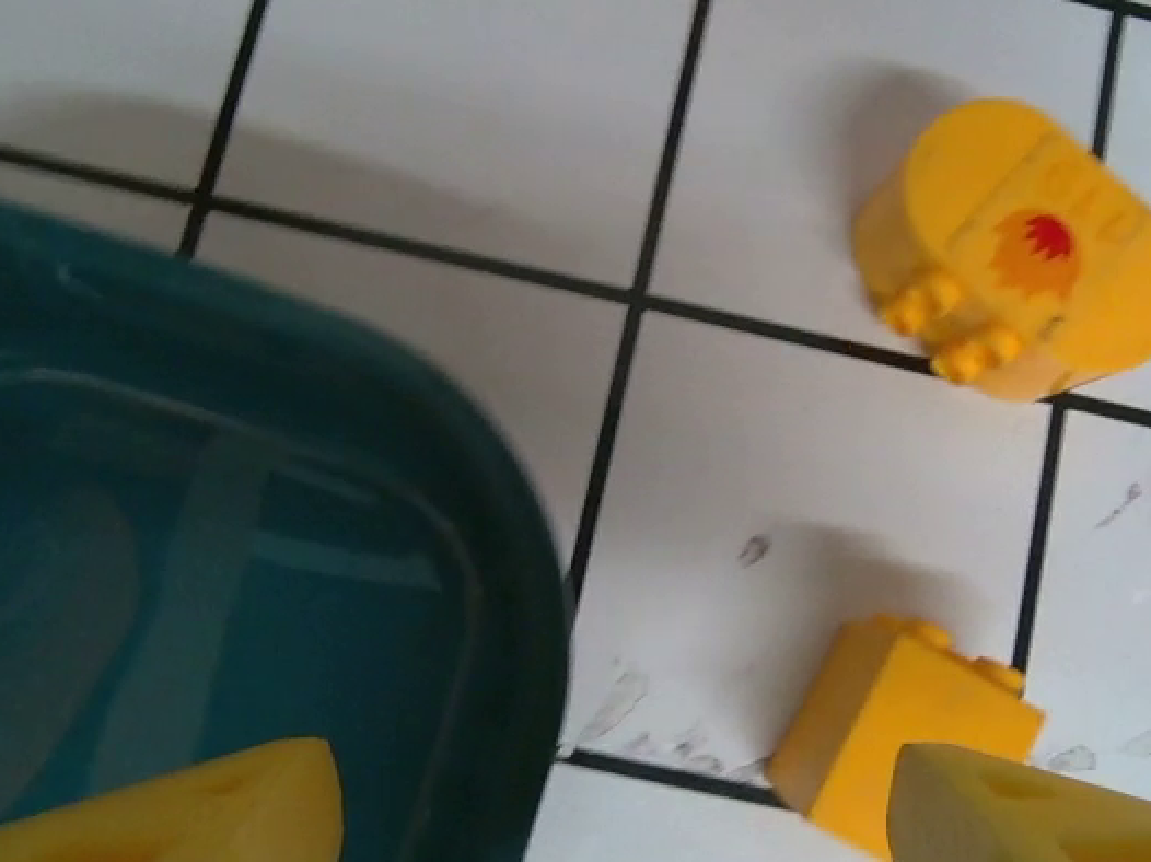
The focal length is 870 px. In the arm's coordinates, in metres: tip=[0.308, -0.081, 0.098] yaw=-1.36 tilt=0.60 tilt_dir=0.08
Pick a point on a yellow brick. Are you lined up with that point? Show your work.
Yellow brick: at (900, 727)
Spot straight below the gripper: (573, 687)
Error right in the image ≈ 0.057 m
Error up in the image ≈ -0.004 m
Image right, in the arm's axes = (cos(yaw), sin(yaw)) = (cos(-1.36), sin(-1.36)) = (0.209, -0.978)
Image up, in the arm's axes = (-sin(yaw), cos(yaw)) = (0.978, 0.209)
Move = error right · image right + error up · image up = 0.057 · (0.209, -0.978) + (-0.004) · (0.978, 0.209) = (0.008, -0.057) m
Goal = tip + move = (0.308, -0.081) + (0.008, -0.057) = (0.316, -0.138) m
Length of the move = √(0.008² + (-0.057)²) = 0.058 m
Lined up (within 0.02 m)? 0.058 ≥ 0.02, so no
